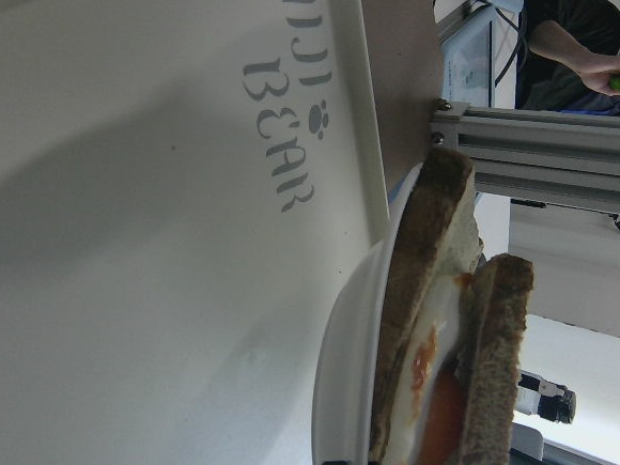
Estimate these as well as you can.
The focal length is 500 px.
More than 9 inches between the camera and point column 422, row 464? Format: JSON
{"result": false}
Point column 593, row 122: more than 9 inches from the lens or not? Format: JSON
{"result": true}
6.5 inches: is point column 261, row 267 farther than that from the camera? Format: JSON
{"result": true}
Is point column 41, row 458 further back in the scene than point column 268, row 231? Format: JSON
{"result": false}
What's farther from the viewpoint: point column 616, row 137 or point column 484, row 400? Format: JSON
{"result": "point column 616, row 137"}
